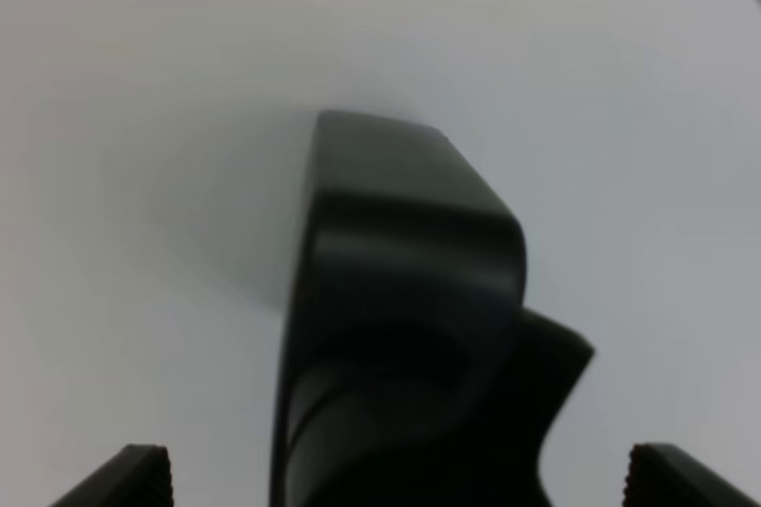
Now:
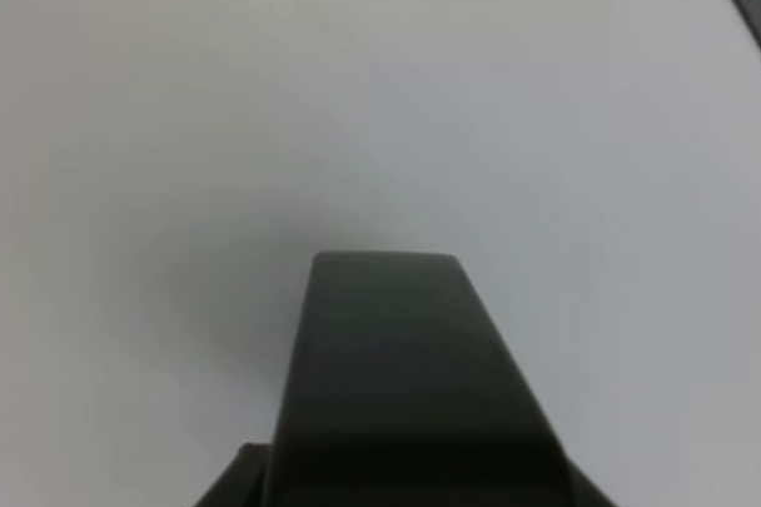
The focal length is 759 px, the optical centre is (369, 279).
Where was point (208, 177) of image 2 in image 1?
[135, 129]
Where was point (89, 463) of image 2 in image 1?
[84, 424]
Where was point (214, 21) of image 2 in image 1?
out of view
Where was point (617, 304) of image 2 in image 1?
[579, 197]
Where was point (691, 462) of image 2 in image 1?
[687, 350]
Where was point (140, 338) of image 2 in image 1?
[105, 298]
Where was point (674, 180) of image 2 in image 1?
[617, 56]
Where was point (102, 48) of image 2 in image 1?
[4, 16]
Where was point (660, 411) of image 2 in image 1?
[644, 301]
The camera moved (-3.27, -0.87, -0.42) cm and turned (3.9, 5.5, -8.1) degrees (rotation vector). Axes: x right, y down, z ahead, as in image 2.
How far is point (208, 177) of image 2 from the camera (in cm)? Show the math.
In image 1: (135, 129)
Lens distortion: small
Corrected for the turn = (135, 129) rotated by (-3.9, -5.5, 8.1) degrees = (77, 141)
Parallax in x = 77 - 208 = -131 px
Pixels from centre = 77 - 369 = -292 px
Depth = (focal length * move right - pixels from centre * move ahead) / parallax = (759 * (-3.27) - (-292) * (-0.42)) / (-131) = (-2481.93 - 122.64) / (-131) = -2604.57 / (-131) = 19.9 cm
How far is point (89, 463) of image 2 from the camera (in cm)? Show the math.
In image 1: (84, 424)
Lens distortion: small
Corrected for the turn = (84, 424) rotated by (-3.9, -5.5, 8.1) degrees = (-30, 436)
Parallax in x = -30 - 89 = -119 px
Pixels from centre = -30 - 369 = -399 px
Depth = (focal length * move right - pixels from centre * move ahead) / parallax = (759 * (-3.27) - (-399) * (-0.42)) / (-119) = (-2481.93 - 167.58) / (-119) = -2649.51 / (-119) = 22.3 cm
